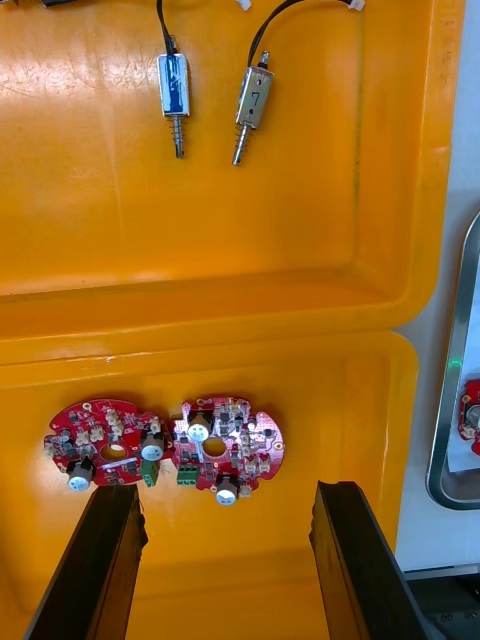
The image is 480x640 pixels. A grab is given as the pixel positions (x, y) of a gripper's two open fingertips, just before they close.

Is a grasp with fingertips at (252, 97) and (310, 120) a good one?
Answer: No

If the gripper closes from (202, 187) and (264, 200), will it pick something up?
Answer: No

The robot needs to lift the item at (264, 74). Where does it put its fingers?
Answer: [[216, 113], [276, 126]]

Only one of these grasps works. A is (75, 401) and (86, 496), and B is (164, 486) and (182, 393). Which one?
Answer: B

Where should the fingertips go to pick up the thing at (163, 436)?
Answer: [[166, 395], [166, 485]]

